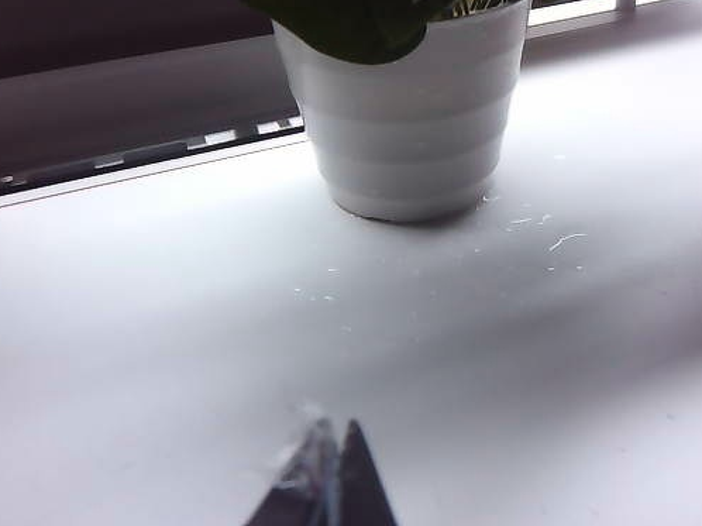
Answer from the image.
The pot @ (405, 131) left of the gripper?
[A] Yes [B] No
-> B
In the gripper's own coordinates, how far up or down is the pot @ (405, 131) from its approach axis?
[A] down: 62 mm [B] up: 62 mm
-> A
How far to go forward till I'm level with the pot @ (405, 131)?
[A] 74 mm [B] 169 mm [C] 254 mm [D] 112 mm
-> C
